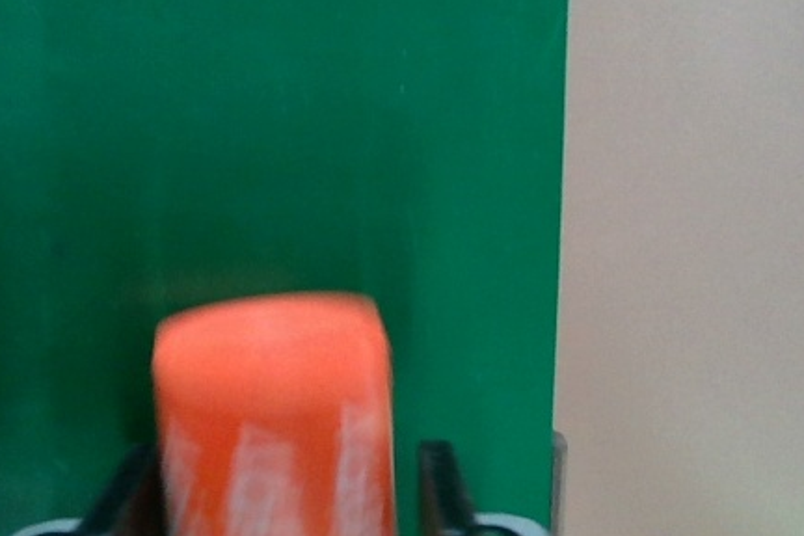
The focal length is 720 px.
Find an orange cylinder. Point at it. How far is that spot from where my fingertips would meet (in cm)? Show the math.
Where the fingertips would meet: at (293, 478), depth ≈ 16.4 cm
Orange cylinder: at (272, 384), depth ≈ 11.7 cm
Ahead = object depth - fingertip depth = 11.7 - 16.4 = -4.7 cm
Right of the fingertips ≈ 0.0 cm
Down from the fingertips ≈ -3.3 cm
Straight-line distance = √(ahead² + right² + down²) = √((-4.7)² + 0.0² + (-3.3)²) = 5.7 cm
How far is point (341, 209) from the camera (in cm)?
17.1
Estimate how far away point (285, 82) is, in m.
0.164
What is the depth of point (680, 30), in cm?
30.3
